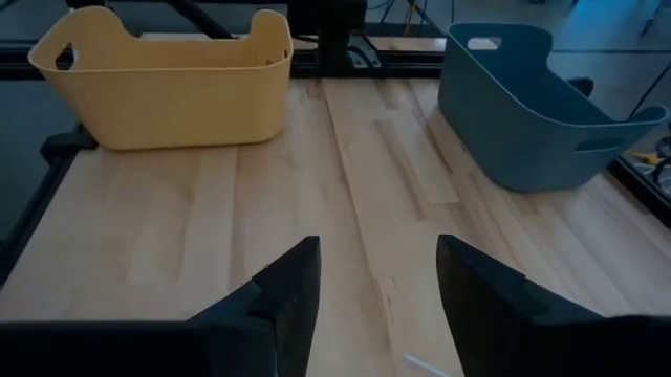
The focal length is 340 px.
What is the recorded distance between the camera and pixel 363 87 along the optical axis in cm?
59.7

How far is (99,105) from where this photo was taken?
37.1cm

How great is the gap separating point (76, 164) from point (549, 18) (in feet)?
14.57

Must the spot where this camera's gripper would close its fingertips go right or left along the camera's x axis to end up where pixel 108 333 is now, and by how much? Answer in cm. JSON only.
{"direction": "left", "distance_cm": 3.5}

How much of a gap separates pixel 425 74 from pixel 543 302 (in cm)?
63.5

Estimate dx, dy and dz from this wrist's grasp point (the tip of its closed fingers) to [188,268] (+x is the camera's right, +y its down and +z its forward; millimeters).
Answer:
(-156, 58, 220)

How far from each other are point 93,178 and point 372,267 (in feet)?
1.12

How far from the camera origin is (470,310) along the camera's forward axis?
0.08m

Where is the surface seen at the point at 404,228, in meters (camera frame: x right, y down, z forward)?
(0.074, 0.044, 0.387)

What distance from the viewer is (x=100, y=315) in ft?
0.96

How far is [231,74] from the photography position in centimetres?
36.9

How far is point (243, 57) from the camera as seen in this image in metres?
0.52

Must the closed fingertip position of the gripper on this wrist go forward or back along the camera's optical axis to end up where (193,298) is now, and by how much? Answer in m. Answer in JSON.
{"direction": "forward", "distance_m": 0.200}

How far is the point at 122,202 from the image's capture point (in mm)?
378

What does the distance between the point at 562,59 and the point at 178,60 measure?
335.7 cm

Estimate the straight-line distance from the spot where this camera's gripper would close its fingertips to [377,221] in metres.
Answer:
0.28

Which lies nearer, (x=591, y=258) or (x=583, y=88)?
(x=591, y=258)

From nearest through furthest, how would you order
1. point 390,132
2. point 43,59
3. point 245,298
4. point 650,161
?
point 245,298, point 43,59, point 390,132, point 650,161

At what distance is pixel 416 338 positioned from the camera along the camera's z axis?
301 mm

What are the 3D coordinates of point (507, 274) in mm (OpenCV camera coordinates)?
(38, 19, 75)

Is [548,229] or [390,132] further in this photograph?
[390,132]

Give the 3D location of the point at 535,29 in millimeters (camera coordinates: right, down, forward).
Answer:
(314, -256, 541)

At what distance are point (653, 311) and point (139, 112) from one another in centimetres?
58.4

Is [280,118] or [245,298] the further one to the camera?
[280,118]

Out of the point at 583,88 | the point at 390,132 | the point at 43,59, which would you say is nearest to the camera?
the point at 43,59

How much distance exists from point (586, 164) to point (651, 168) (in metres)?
2.11

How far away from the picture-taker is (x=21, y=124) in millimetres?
454
